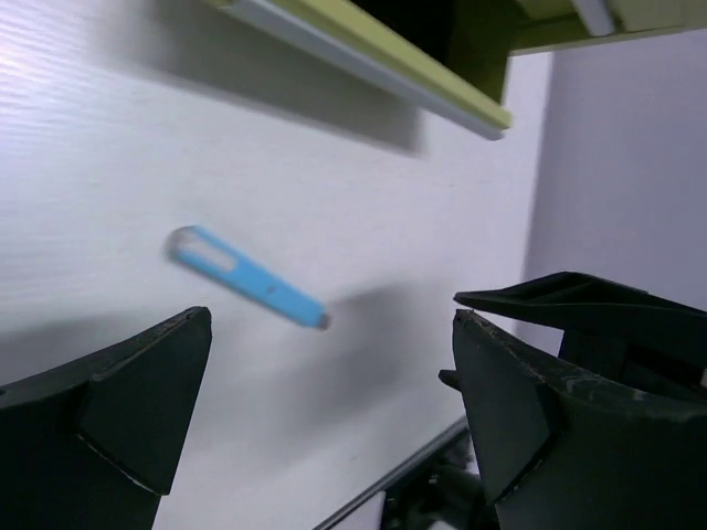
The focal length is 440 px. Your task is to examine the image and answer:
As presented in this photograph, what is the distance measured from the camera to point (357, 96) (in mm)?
306

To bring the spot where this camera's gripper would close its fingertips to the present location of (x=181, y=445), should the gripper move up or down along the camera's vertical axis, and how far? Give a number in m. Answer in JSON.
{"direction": "down", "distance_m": 0.035}

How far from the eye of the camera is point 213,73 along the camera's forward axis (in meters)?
0.219

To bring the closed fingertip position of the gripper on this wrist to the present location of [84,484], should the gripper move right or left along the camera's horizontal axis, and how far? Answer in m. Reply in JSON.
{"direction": "left", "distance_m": 0.043}

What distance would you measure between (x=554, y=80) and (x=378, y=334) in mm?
508

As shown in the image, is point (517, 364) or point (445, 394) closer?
point (517, 364)

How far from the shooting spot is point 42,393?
0.244 ft

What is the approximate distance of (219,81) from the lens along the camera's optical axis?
222 mm

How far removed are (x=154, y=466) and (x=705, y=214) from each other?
68.3 centimetres

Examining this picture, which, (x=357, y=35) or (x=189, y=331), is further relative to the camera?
(x=357, y=35)

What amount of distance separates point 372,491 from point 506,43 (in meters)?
0.407

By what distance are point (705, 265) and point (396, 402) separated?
0.455m

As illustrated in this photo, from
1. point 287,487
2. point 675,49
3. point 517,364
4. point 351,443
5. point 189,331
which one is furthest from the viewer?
point 675,49

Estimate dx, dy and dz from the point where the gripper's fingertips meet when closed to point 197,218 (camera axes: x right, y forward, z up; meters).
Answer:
(-0.072, 0.077, 0.044)

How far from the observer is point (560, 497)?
0.075 metres

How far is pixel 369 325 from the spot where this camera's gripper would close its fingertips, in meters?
0.220

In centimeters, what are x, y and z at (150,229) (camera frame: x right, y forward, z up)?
(-9.4, 20.8, 1.9)

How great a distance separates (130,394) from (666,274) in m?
0.683

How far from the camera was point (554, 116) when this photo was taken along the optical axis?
0.645 m

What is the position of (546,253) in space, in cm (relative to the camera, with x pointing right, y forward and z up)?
(31.2, 67.1, 2.5)

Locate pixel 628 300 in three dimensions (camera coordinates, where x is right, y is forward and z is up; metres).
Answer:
(0.147, 0.224, -0.016)

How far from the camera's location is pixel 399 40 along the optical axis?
202 mm

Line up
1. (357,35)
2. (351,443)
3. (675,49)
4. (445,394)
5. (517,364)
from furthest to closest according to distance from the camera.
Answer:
(675,49), (445,394), (351,443), (357,35), (517,364)

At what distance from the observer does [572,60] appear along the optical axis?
0.623m

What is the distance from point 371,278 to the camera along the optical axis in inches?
14.08

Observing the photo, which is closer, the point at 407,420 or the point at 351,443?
the point at 351,443

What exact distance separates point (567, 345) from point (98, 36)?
0.291m
